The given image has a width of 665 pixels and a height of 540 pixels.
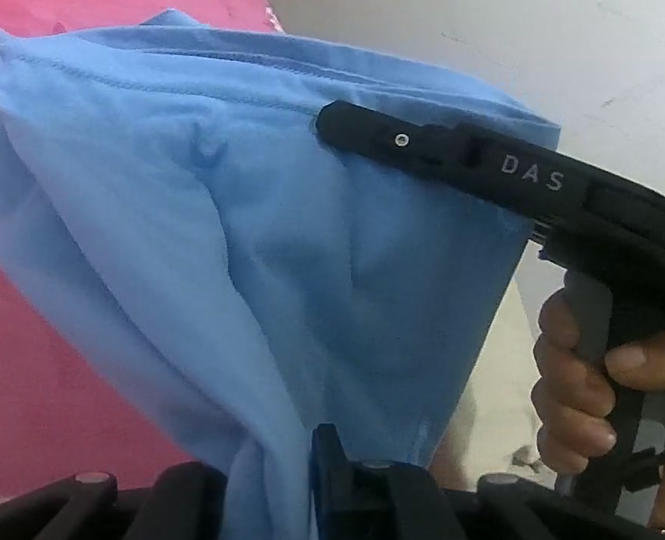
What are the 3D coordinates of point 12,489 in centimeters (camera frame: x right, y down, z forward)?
(-17.6, 12.0, 26.2)

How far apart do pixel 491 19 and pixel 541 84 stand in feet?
0.633

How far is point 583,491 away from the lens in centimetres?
20.2

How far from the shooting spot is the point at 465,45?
1206 mm

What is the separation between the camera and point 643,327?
186 mm

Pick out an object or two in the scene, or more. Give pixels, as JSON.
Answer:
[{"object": "light blue garment", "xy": [214, 239]}]

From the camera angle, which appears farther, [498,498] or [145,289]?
[145,289]

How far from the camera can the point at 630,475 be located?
7.63 inches

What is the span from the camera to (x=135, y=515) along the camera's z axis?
0.078 meters

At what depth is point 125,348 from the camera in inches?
5.11

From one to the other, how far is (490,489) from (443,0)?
1.339m

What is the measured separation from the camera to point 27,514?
75 mm

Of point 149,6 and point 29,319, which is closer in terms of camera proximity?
point 29,319

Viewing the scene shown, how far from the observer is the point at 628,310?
0.619 feet

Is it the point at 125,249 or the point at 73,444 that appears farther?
the point at 73,444

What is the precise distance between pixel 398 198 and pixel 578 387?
0.332 ft

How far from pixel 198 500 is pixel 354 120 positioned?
127 millimetres

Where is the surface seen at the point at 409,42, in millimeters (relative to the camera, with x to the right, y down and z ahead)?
(190, -547, 1287)
